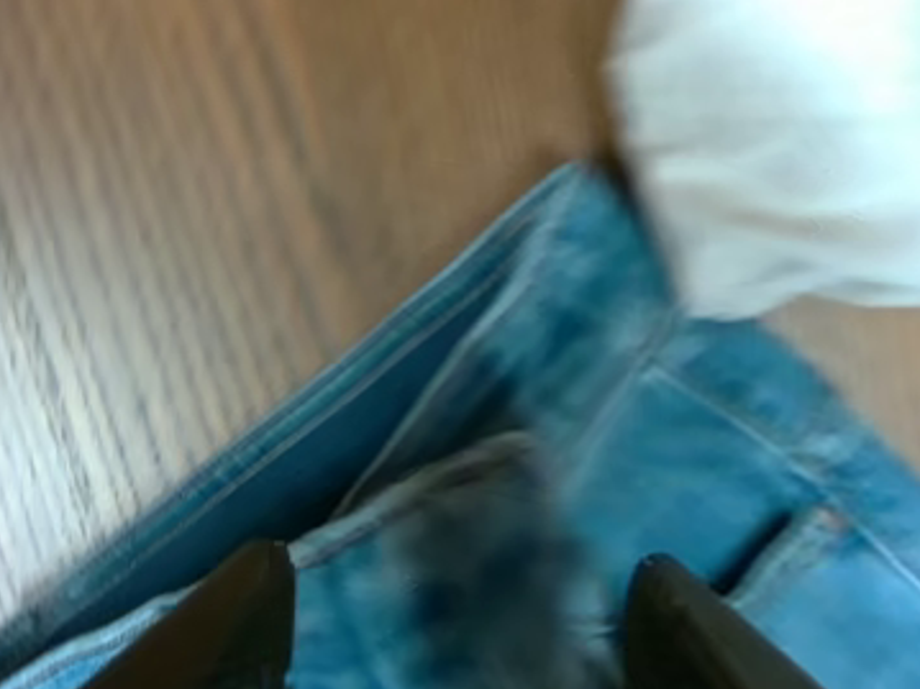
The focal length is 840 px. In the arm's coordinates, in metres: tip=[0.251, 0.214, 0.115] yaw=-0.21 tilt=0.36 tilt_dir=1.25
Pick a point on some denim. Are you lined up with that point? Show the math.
Denim: pixel (552, 431)
Where the gripper would land: (441, 373)
Offset right in the image ≈ 0.030 m
Offset up in the image ≈ -0.016 m
Image right, in the arm's axes = (cos(yaw), sin(yaw)) = (cos(-0.21), sin(-0.21)) = (0.978, -0.208)
Image up, in the arm's axes = (-sin(yaw), cos(yaw)) = (0.208, 0.978)
Move = offset right * image right + offset up * image up = 0.030 * (0.978, -0.208) + (-0.016) * (0.208, 0.978) = (0.026, -0.022) m
Goal = tip + move = (0.251, 0.214) + (0.026, -0.022) = (0.277, 0.192) m
Distance to move = sqrt(0.026^2 + (-0.022)^2) = 0.034 m
Lined up (within 0.02 m)? 0.034 >= 0.02, so no
